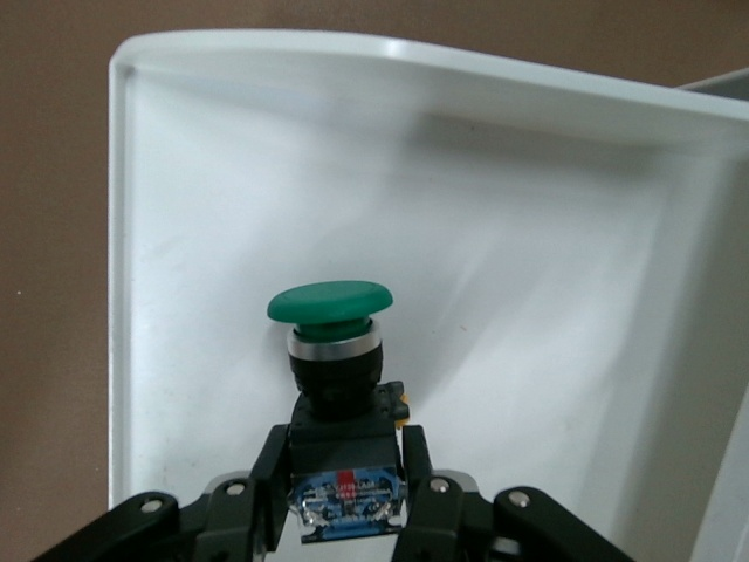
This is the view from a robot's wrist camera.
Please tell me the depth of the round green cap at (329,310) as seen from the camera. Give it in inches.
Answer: Roughly 5.5 in.
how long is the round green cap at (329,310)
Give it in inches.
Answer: It's 1.5 in long.
